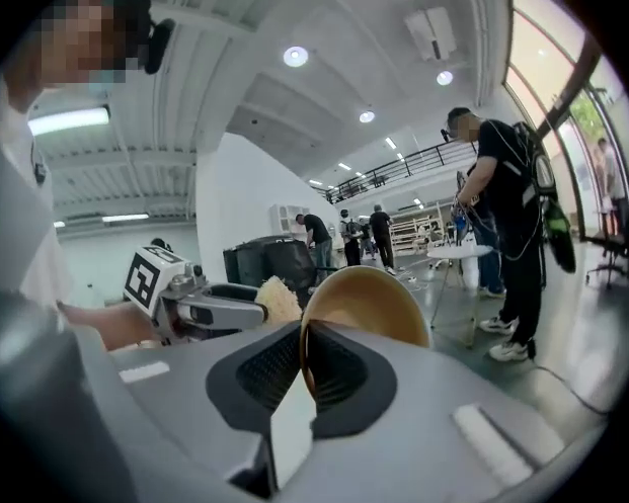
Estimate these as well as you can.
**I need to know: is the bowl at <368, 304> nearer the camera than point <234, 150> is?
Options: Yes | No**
Yes

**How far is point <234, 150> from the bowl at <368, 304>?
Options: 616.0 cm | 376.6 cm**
376.6 cm

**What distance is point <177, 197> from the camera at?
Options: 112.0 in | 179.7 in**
112.0 in

